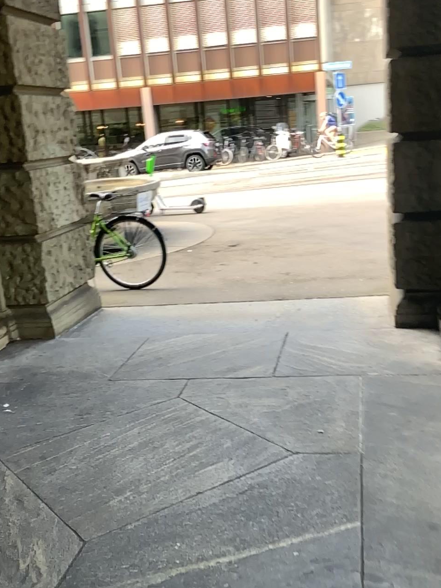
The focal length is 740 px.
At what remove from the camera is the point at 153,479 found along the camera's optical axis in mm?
3070

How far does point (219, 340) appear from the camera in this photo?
491 centimetres

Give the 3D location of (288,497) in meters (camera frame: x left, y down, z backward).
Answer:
(-0.26, 0.78, -2.83)

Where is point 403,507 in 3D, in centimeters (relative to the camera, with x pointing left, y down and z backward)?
(-66, 78, -267)

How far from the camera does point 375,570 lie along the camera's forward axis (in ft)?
7.65

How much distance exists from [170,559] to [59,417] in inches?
59.7

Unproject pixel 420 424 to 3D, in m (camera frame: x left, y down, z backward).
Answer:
(-0.91, 0.60, -3.35)

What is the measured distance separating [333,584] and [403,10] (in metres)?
3.51

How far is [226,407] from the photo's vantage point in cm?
377

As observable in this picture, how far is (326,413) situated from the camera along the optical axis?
3.57 m

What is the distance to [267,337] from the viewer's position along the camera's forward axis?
4905 millimetres

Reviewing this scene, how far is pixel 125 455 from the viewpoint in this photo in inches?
131

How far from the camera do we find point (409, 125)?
467 cm

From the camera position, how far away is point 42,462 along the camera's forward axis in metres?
3.33
